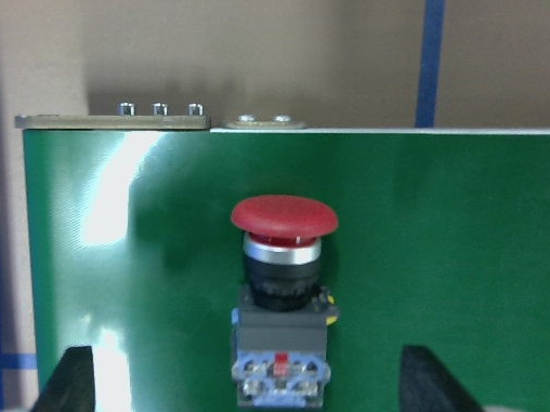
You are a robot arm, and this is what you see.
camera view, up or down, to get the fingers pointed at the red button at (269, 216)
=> Up, in the image.
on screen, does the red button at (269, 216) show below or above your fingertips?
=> In the picture, the red button at (269, 216) is above the fingertips.
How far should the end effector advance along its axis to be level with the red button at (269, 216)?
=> Close to 4cm.
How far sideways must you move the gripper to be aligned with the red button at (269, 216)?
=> Roughly 1cm to the right.
